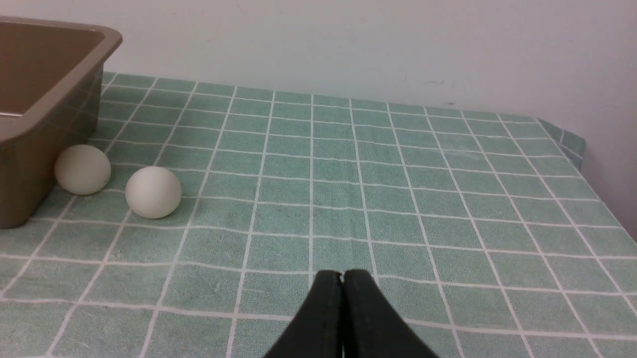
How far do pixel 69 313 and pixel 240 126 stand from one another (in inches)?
10.45

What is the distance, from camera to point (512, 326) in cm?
30.9

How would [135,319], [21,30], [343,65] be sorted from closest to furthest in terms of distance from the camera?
[135,319] → [21,30] → [343,65]

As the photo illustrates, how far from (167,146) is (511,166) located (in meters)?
0.356

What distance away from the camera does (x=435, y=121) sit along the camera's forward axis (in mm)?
554

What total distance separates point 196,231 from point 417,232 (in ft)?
0.588

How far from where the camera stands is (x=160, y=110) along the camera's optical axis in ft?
1.632

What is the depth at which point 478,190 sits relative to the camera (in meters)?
0.441

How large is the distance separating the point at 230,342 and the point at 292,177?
0.603 ft

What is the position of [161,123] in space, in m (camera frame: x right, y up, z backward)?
(-0.174, 0.067, -0.475)

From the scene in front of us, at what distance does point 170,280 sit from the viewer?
1.003ft

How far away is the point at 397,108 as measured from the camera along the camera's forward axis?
0.571 meters

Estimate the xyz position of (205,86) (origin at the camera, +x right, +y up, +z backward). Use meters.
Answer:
(-0.150, 0.124, -0.557)

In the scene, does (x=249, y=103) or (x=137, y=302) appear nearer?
(x=137, y=302)

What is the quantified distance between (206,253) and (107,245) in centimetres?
7.0

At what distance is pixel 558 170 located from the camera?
1.607ft

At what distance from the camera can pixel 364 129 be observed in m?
0.516

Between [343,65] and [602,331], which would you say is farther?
[343,65]

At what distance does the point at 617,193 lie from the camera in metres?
0.706

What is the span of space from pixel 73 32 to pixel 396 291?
0.372m

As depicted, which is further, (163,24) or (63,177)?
(163,24)

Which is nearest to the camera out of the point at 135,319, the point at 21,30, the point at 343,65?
the point at 135,319

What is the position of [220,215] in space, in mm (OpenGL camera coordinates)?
(-87, -23, -366)
